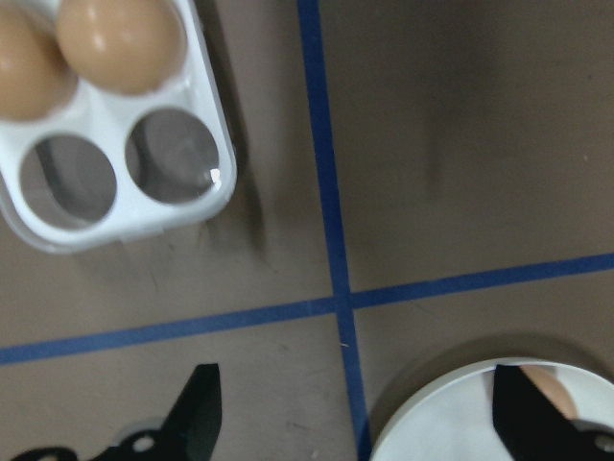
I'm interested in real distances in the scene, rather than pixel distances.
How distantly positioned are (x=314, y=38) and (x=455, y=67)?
72 millimetres

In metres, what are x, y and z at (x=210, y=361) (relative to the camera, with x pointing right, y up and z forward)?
(-0.058, -0.075, 0.255)

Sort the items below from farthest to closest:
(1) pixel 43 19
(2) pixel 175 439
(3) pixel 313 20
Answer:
(3) pixel 313 20
(1) pixel 43 19
(2) pixel 175 439

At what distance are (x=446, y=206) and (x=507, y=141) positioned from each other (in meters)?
0.046

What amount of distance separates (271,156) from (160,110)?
5.7 cm

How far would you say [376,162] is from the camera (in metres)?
0.232

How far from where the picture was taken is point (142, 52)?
15.9 cm

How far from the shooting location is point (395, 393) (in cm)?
26.9

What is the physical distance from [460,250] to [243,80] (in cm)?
14.8

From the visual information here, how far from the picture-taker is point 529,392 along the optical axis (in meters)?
0.119

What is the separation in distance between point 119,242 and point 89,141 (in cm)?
5.7

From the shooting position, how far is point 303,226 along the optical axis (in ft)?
0.782

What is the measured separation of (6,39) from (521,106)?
229 mm

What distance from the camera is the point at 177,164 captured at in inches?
8.56

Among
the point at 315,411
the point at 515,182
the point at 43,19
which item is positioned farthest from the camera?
the point at 315,411

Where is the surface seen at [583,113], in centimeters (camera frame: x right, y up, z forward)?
(14.3, 6.2, 23.3)

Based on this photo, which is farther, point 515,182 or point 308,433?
point 308,433

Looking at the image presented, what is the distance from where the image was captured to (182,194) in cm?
22.1

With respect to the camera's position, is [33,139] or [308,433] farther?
[308,433]

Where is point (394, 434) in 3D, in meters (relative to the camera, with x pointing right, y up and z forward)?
(0.051, -0.123, 0.268)

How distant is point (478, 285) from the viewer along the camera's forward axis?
254mm

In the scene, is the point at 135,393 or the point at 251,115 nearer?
the point at 251,115

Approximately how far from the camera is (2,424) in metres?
0.255
